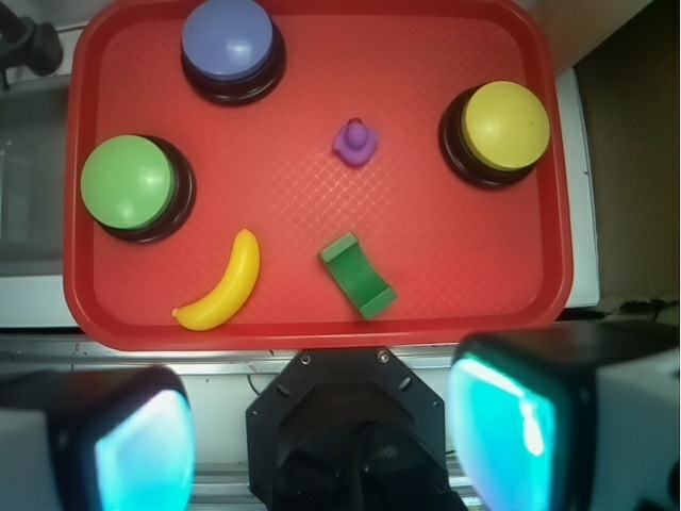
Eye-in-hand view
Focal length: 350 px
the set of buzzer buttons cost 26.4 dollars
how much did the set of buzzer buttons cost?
26.4 dollars
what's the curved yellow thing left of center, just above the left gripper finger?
a toy banana
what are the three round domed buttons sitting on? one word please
tray
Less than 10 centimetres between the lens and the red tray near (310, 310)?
No.
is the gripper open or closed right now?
it's open
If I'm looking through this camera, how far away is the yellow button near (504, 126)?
Approx. 25.6 centimetres.
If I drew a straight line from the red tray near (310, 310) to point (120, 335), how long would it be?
Approx. 14.9 centimetres.
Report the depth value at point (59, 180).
Approx. 28.4 centimetres.
